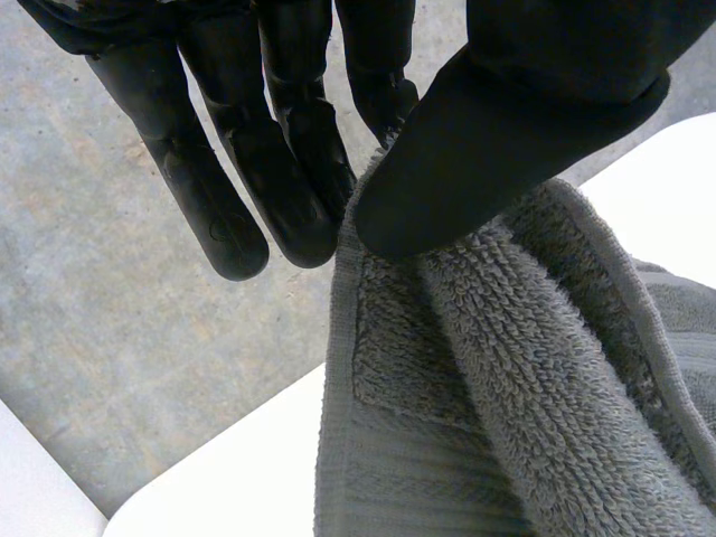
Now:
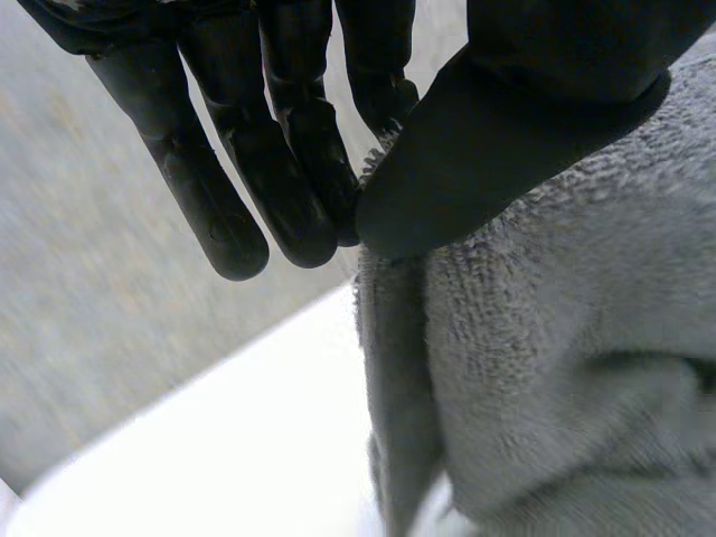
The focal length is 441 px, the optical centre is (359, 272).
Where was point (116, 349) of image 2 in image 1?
[190, 377]
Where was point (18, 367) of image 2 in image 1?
[103, 396]
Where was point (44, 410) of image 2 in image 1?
[126, 436]
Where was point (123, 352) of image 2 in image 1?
[196, 380]
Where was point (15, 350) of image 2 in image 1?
[100, 380]
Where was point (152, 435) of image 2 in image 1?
[227, 463]
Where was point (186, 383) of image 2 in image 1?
[255, 409]
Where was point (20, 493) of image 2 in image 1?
[110, 518]
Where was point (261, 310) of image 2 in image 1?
[325, 335]
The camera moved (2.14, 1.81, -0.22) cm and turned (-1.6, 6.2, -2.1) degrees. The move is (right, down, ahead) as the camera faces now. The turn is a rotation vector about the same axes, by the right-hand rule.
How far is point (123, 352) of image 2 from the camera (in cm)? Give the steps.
In image 1: (196, 380)
Lens distortion: small
With the camera's turn undone = (196, 380) rotated by (1.6, -6.2, 2.1) degrees = (137, 365)
Parallax in x = 137 - 123 = 14 px
Pixels from centre = 137 - 359 = -222 px
Depth = (focal length * move right - pixels from centre * move ahead) / parallax = (441 * 2.14 - (-222) * (-0.22)) / 14 = (943.74 - 48.84) / 14 = 894.9 / 14 = 63.9 cm
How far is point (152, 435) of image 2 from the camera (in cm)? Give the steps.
In image 1: (227, 463)
Lens distortion: small
With the camera's turn undone = (227, 463) rotated by (1.6, -6.2, 2.1) degrees = (168, 450)
Parallax in x = 168 - 152 = 16 px
Pixels from centre = 168 - 359 = -191 px
Depth = (focal length * move right - pixels from centre * move ahead) / parallax = (441 * 2.14 - (-191) * (-0.22)) / 16 = (943.74 - 42.02) / 16 = 901.72 / 16 = 56.4 cm
